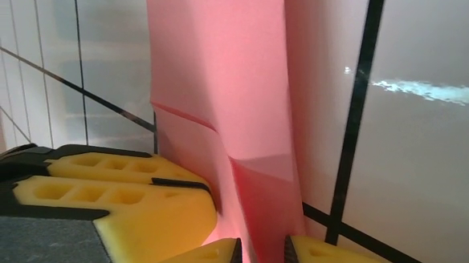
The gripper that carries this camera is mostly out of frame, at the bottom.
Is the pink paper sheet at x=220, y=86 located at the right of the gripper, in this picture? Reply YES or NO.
NO
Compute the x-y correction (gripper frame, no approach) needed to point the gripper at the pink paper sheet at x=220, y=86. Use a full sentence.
The sideways and vertical offset from the gripper's axis to the pink paper sheet at x=220, y=86 is 15 mm left and 38 mm up.
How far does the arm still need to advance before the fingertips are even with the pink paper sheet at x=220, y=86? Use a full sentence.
The approach-axis offset between the TCP and the pink paper sheet at x=220, y=86 is 39 mm.
